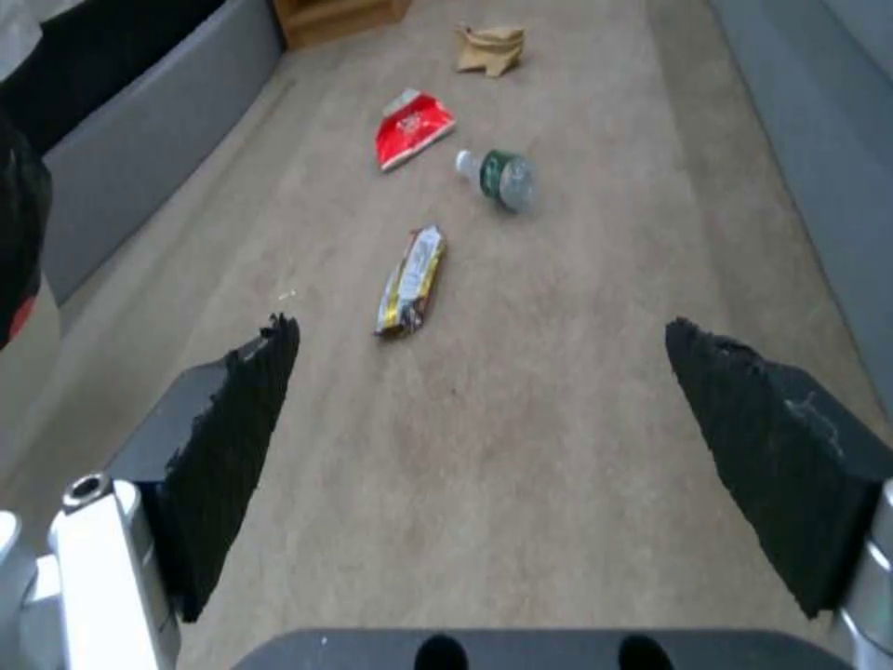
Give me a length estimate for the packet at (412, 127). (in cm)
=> Judging from the image, the packet at (412, 127) is about 15.0 cm long.
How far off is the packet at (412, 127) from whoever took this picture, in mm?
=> Along the camera's viewing axis, the packet at (412, 127) is 897 mm out.
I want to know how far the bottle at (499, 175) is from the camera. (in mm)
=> The bottle at (499, 175) has a depth from the camera of 672 mm.
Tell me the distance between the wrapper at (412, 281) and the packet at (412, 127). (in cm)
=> The wrapper at (412, 281) and the packet at (412, 127) sit about 36.5 cm from each other.
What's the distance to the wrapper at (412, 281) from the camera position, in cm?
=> In camera coordinates, the wrapper at (412, 281) has a depth of 63.5 cm.
